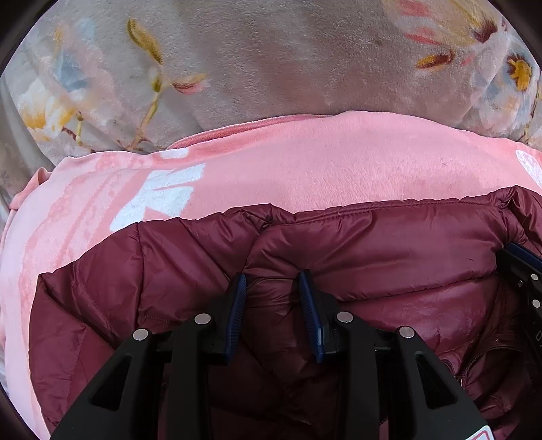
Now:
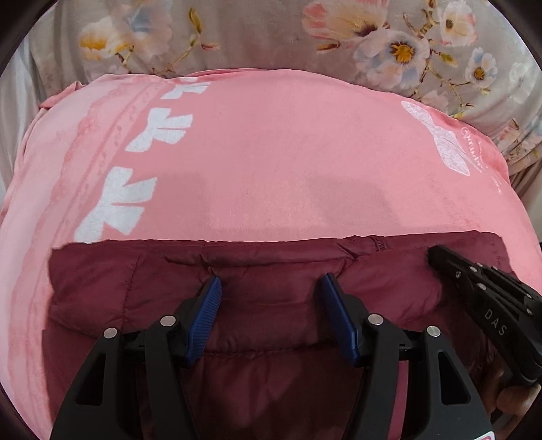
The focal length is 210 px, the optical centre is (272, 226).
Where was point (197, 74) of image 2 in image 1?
[187, 141]
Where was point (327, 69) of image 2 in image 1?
[430, 107]
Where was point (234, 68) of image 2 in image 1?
[253, 121]
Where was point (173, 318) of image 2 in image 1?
on the gripper
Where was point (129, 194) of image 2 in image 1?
out of view
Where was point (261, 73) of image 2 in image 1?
[310, 129]
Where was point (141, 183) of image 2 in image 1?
out of view
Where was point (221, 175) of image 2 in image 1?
out of view
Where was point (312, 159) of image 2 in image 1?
out of view
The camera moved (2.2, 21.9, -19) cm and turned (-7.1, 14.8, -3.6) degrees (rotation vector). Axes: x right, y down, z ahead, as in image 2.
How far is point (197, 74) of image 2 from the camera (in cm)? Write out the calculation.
Same point in image 1: (187, 141)
Lens distortion: too large to triangulate
Depth by eye ≈ 37.6 cm
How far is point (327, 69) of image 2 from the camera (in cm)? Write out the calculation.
Same point in image 1: (430, 107)
Lens distortion: too large to triangulate
Depth by eye ≈ 38.4 cm
